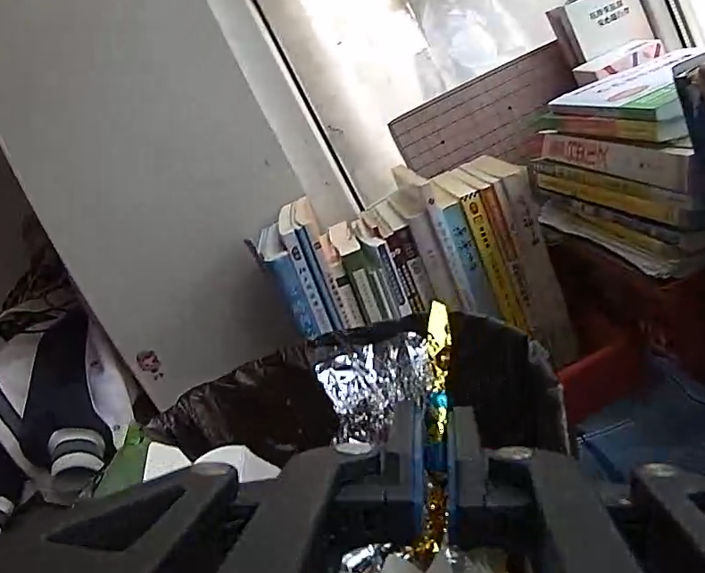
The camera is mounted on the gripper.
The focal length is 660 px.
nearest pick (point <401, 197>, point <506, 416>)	point <506, 416>
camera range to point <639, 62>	0.666 metres
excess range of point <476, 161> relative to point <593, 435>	0.184 metres
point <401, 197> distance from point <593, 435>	0.335 metres
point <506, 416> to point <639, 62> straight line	0.532 metres
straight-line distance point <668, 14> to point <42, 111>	0.765 metres
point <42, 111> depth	0.715 metres
